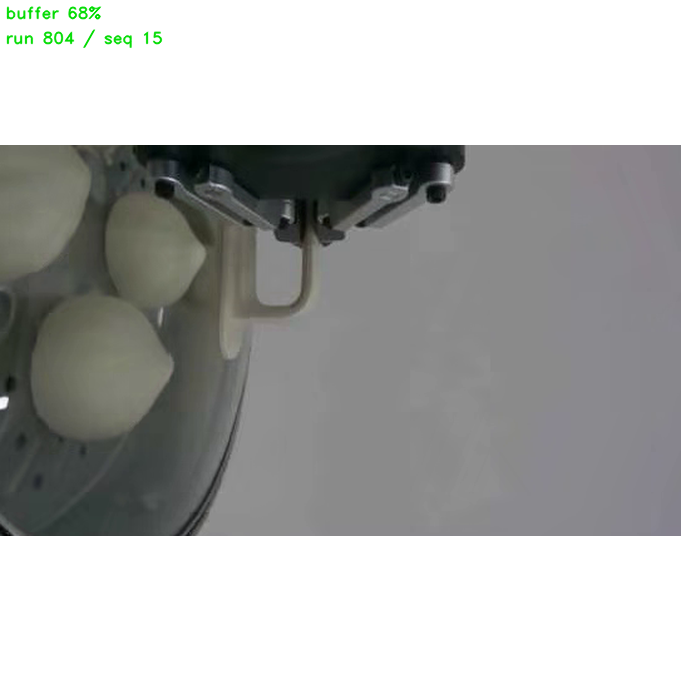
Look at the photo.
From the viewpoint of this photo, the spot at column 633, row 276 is 51.8 cm away.
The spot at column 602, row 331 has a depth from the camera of 51.9 cm.
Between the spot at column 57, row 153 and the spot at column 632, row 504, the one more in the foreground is the spot at column 57, row 153.
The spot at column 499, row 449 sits 52.1 cm from the camera.
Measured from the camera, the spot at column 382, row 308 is 53.2 cm away.
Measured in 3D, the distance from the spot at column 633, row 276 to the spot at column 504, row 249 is 16.1 cm.
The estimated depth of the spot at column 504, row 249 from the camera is 52.3 cm.
